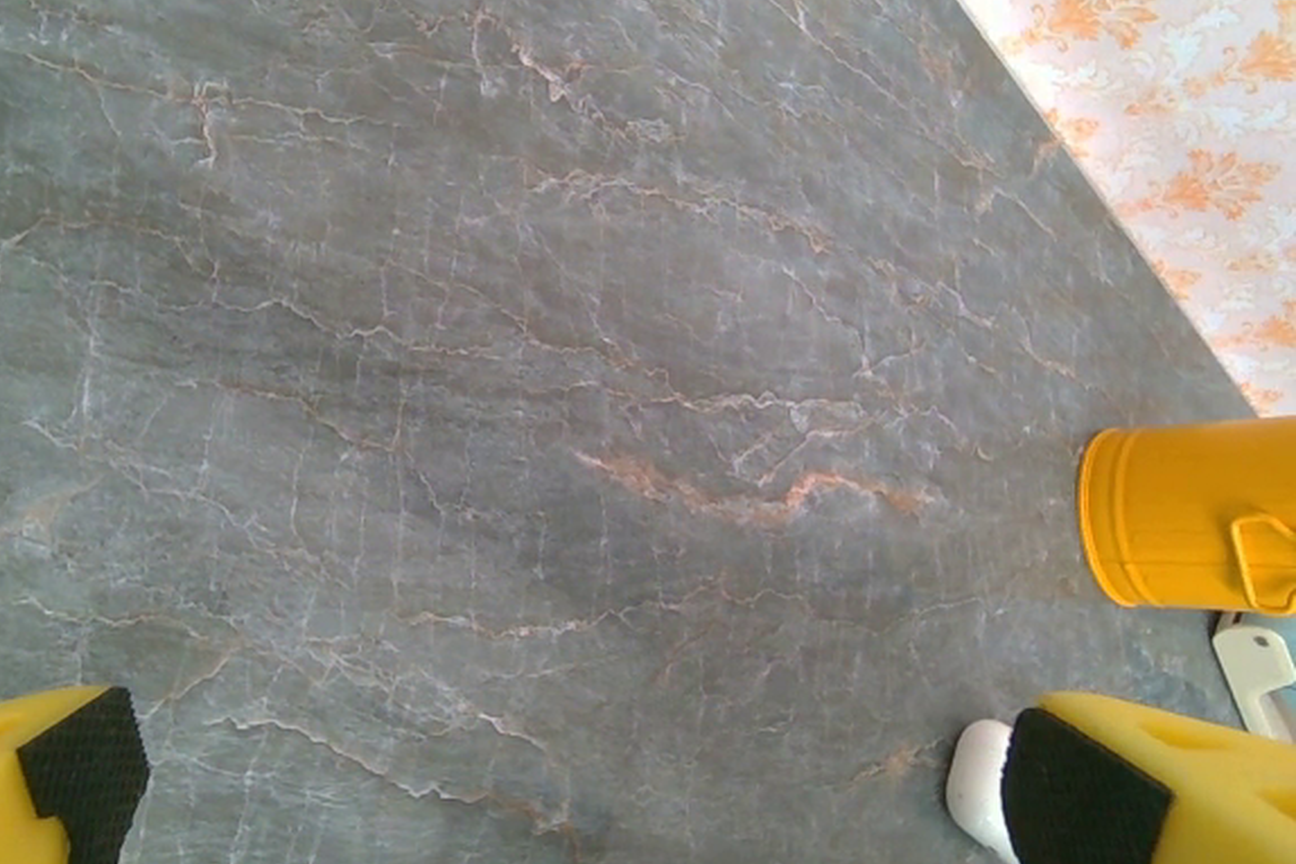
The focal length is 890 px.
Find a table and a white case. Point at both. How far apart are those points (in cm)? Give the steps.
Table: at (529, 312), depth ≈ 26.3 cm
White case: at (976, 781), depth ≈ 33.8 cm
Offset in the image plane ≈ 24.1 cm
Depth offset = 33.8 - 26.3 = 7.5 cm
Total distance = sqrt(offset in the image plane^2 + depth offset^2) = sqrt(24.1^2 + 7.5^2) = 25.2 cm
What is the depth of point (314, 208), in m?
0.228
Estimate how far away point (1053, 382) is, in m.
0.440
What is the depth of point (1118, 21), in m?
0.450
